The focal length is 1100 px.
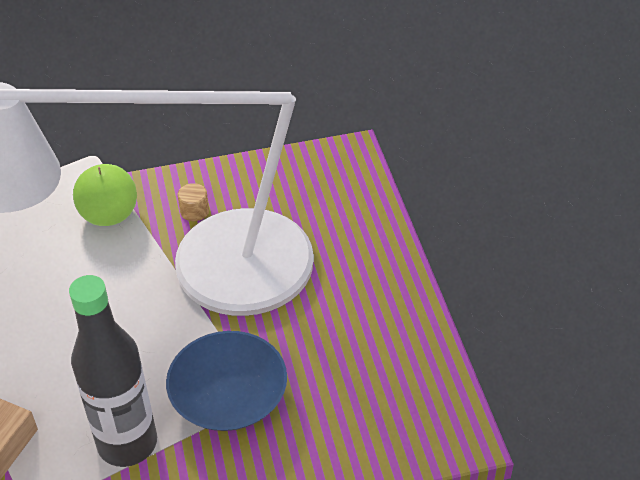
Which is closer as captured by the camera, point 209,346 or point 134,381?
point 134,381

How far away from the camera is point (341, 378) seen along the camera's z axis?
113.1 centimetres

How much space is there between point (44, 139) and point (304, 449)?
39.0 centimetres

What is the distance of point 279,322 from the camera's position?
46.53 inches

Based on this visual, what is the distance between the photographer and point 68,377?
3.725 feet

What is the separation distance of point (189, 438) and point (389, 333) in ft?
0.789

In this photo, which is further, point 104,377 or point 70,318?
point 70,318

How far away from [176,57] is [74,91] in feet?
5.889

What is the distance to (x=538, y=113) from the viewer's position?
8.550 ft

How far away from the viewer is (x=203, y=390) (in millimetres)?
1117

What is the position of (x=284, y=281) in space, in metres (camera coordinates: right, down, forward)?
(-0.039, 0.045, 1.197)

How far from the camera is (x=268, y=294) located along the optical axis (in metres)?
1.184

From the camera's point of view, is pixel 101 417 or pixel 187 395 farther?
pixel 187 395

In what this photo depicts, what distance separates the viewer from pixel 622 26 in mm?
2834

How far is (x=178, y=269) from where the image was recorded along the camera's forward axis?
1214mm

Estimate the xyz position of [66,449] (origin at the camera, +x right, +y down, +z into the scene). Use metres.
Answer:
(-0.249, 0.205, 1.077)

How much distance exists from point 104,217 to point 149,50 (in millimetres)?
1626
